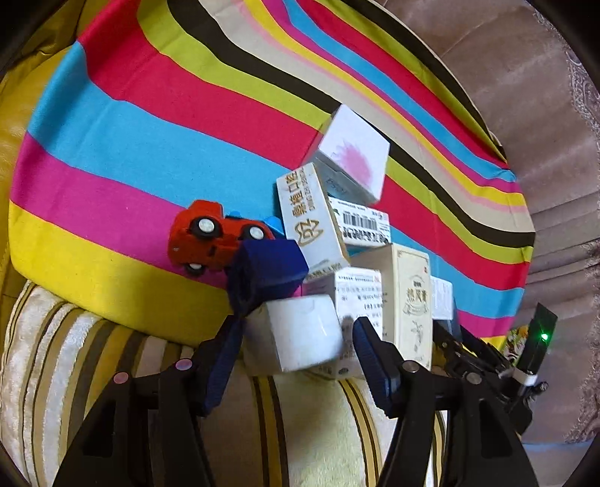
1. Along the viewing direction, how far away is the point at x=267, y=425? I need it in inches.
3.7 in
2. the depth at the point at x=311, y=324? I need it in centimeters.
10.4 cm
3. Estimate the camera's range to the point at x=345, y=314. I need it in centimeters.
12.5 cm
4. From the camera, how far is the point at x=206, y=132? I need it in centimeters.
14.9 cm
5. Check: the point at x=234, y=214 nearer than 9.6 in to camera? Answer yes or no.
Yes
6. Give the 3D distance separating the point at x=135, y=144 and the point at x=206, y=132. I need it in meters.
0.056 m
